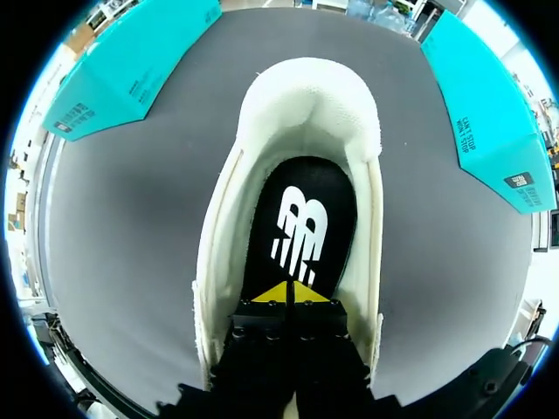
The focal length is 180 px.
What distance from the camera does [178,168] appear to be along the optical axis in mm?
155

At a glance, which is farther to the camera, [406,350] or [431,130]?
[431,130]

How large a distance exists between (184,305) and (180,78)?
285 mm

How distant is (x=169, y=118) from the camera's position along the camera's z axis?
0.523 feet

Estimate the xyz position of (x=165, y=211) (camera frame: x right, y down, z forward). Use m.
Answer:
(-0.125, -0.003, 0.151)

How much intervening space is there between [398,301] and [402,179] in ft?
0.406

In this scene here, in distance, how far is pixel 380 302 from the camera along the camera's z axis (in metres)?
0.148

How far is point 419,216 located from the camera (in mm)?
155

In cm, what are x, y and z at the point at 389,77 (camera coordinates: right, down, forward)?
(13.2, -18.6, 16.9)

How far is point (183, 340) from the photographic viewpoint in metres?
0.141

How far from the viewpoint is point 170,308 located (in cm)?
14.4

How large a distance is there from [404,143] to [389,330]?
7.92 inches

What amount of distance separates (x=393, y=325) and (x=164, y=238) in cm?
25.0

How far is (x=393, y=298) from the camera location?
148 millimetres

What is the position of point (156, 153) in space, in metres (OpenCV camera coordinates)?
(-0.150, -0.069, 0.156)

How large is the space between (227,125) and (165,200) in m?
0.097

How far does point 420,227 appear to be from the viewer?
15.4 cm

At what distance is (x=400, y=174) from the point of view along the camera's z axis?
0.158m
